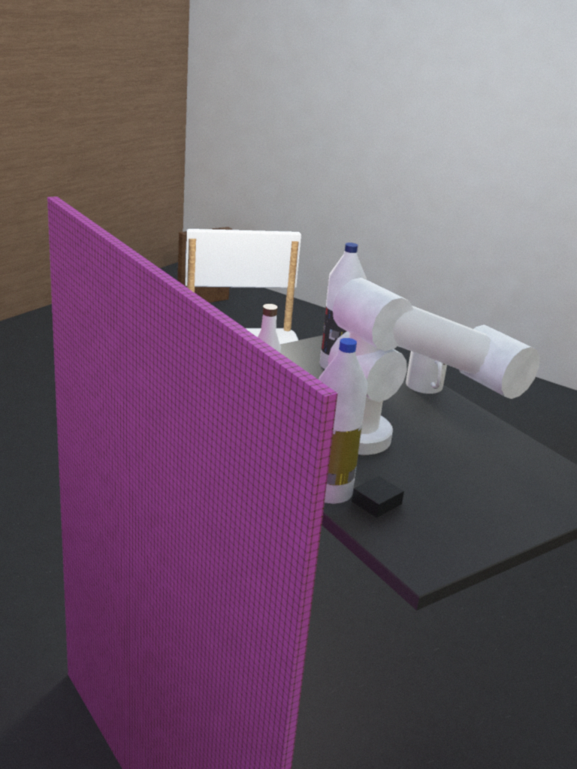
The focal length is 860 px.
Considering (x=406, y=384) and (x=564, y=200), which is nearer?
(x=406, y=384)

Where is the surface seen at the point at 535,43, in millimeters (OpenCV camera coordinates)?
(1075, -1487, 3744)

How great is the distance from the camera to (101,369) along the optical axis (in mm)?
1661

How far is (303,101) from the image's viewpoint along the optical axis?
449.5cm

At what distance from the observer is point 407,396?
2.02 metres

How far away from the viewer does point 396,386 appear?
1734 mm

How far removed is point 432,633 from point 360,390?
132.6 cm

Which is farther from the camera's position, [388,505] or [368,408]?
[368,408]

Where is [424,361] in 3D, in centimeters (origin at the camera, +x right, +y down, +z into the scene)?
(31.7, -5.4, 200.7)

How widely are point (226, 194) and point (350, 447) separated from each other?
12.071 ft

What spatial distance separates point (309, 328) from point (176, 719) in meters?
3.05

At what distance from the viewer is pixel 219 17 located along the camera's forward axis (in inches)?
182.05

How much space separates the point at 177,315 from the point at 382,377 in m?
0.51

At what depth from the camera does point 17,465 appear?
3.18 m

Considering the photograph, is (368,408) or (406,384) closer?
(368,408)

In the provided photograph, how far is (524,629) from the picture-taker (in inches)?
102.91

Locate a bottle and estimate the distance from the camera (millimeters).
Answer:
[345, 420], 1520 millimeters

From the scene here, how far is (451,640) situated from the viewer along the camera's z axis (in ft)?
8.36
